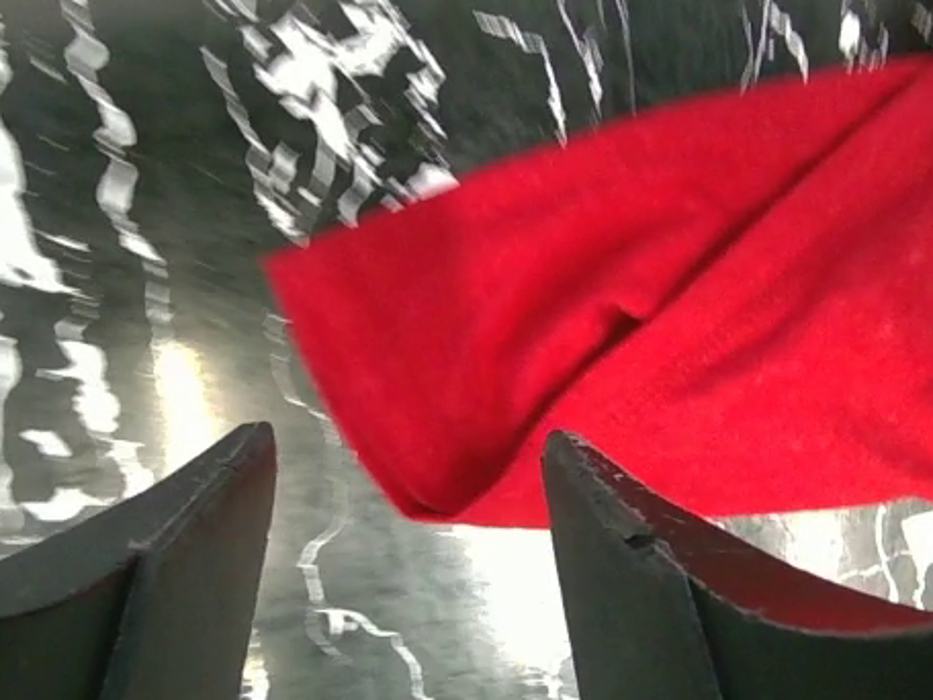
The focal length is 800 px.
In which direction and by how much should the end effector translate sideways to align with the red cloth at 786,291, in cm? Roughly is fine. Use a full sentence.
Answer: The arm's lateral step to align the jaws with the red cloth at 786,291 is 11 centimetres to the right.
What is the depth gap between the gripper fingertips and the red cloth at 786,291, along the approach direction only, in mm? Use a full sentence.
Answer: The remaining forward travel before the fingers are even with the red cloth at 786,291 is 83 millimetres.
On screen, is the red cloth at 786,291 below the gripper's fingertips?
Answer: No.
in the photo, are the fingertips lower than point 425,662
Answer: No.
